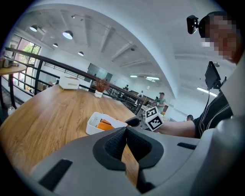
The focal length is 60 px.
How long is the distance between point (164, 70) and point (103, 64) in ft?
20.191

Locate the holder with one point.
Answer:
(91, 125)

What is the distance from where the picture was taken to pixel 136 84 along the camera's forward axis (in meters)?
7.196

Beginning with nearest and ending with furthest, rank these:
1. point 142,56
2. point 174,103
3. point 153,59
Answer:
point 153,59, point 142,56, point 174,103

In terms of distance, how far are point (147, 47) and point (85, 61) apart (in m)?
6.642

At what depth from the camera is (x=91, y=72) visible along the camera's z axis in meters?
5.960

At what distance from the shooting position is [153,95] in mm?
5412

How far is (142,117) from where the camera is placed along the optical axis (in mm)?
289

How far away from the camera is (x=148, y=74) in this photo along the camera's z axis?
512.3 cm

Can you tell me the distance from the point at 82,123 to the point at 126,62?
20.756 ft

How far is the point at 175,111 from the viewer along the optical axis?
3.732 metres

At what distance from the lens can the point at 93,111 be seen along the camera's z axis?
1.362 ft

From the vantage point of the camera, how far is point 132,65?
17.497 feet

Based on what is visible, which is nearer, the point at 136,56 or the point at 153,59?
the point at 153,59

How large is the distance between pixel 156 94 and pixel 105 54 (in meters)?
6.876

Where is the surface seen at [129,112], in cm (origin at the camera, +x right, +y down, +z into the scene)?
(7.0, 20.8, 80.4)

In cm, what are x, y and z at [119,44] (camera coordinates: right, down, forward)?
(-33.4, -385.3, 327.4)
